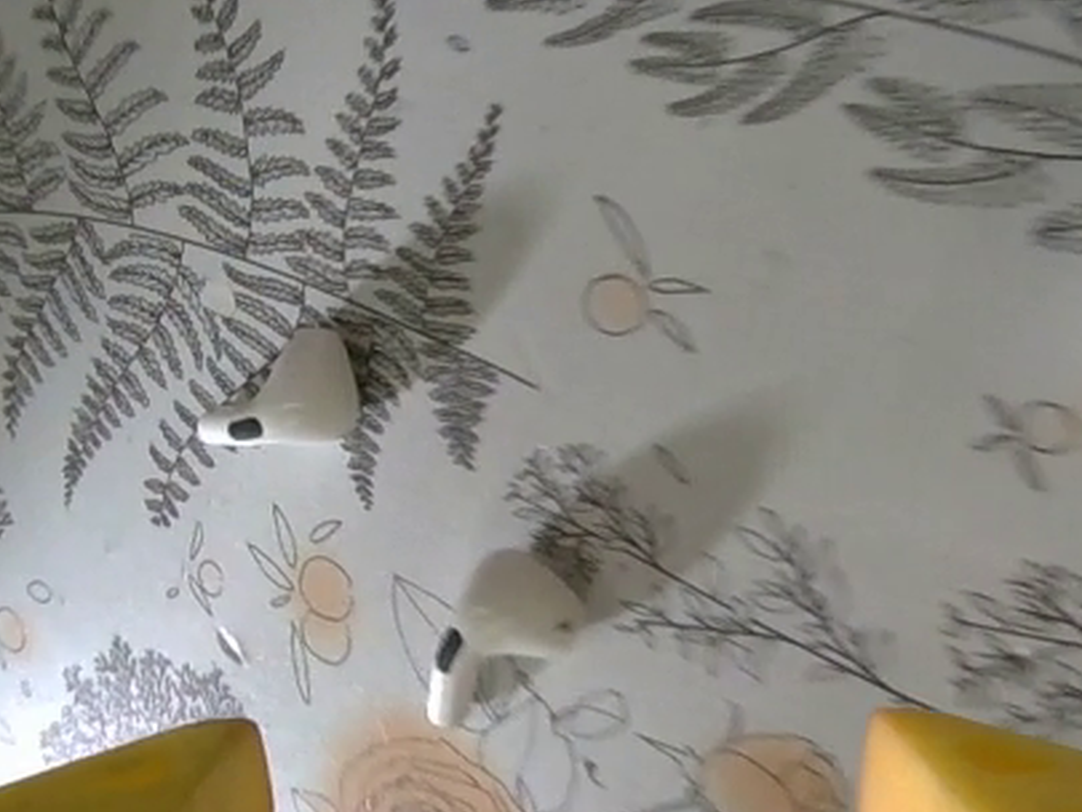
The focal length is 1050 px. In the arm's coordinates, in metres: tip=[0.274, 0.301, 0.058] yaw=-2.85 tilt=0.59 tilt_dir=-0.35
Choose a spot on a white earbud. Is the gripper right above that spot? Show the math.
White earbud: pixel (519, 610)
Spot straight below the gripper: (725, 618)
Offset right in the image ≈ -0.024 m
Offset up in the image ≈ 0.001 m
Image right, in the arm's axes = (cos(yaw), sin(yaw)) = (cos(-2.85), sin(-2.85)) = (-0.958, -0.287)
Image up, in the arm's axes = (-sin(yaw), cos(yaw)) = (0.287, -0.958)
Move = offset right * image right + offset up * image up = -0.024 * (-0.958, -0.287) + 0.001 * (0.287, -0.958) = (0.023, 0.006) m
Goal = tip + move = (0.274, 0.301) + (0.023, 0.006) = (0.297, 0.307) m
Distance to move = sqrt(0.023^2 + 0.006^2) = 0.024 m
Lined up (within 0.02 m)? 0.024 >= 0.02, so no
